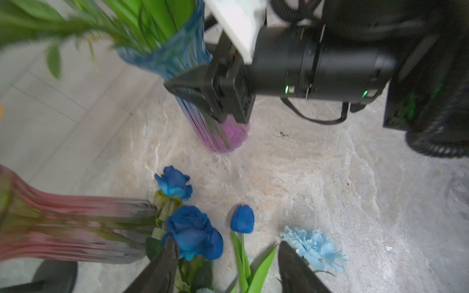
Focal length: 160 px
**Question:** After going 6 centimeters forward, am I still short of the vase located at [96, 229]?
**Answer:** yes

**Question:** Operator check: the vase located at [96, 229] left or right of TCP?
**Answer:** left

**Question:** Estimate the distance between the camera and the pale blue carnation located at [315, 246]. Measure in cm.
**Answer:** around 19.1 centimeters

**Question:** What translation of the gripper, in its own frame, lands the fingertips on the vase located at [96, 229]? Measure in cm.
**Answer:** 18.1 centimeters to the left, then 10.2 centimeters down, then 9.3 centimeters forward

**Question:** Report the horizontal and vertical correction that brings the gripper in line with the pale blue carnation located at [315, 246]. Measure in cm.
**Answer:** 10.0 centimeters to the right, then 9.1 centimeters down

